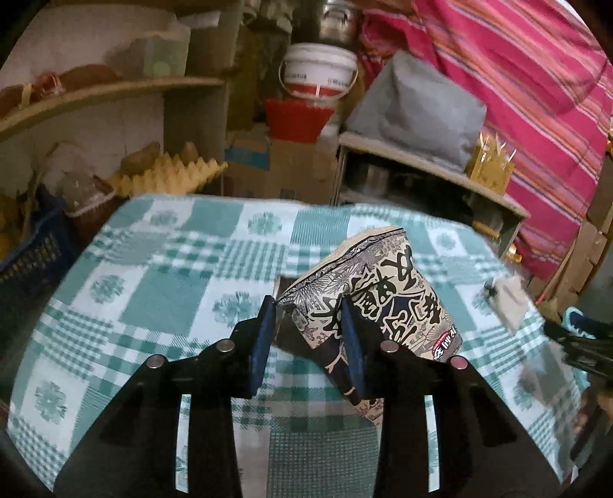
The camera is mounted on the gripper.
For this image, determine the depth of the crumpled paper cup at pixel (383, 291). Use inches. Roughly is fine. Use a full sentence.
From where the picture was taken, the crumpled paper cup at pixel (383, 291) is about 5 in away.
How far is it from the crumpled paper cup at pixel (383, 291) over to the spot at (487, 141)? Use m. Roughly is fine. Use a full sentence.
Measured point to point, the crumpled paper cup at pixel (383, 291) and the spot at (487, 141) are 0.87 m apart.
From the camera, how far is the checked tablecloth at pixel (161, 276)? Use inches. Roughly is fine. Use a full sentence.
The depth of the checked tablecloth at pixel (161, 276) is 9 in.
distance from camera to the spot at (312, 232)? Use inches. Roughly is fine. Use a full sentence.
The estimated depth of the spot at (312, 232) from the camera is 13 in.
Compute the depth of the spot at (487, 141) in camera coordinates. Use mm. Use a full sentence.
The spot at (487, 141) sits 609 mm from the camera.
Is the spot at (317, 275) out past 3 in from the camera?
yes
